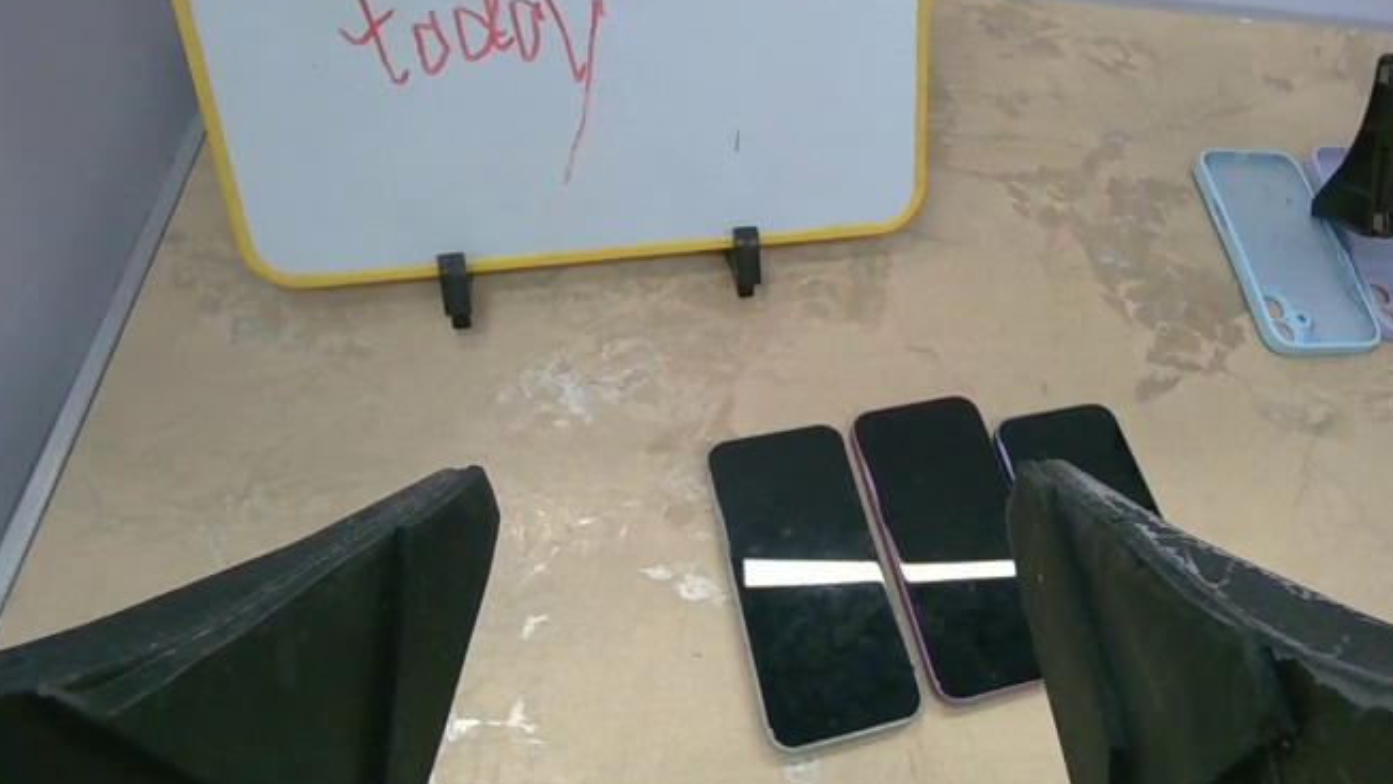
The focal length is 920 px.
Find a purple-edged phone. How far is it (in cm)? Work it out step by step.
Pixel: (938, 488)
Endpoints: (914, 404), (995, 690)
Apparent size = sqrt((995 - 914)^2 + (690 - 404)^2) = 297 px
Actual size ≈ 14.2 cm
Distance = focal length * actual size / apparent size = 920 * 14.2 / 297 = 44.0 cm
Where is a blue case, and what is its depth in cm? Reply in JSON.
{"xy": [1291, 263], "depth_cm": 56.8}
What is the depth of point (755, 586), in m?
0.417
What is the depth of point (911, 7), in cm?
46.5
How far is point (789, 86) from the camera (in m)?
0.468
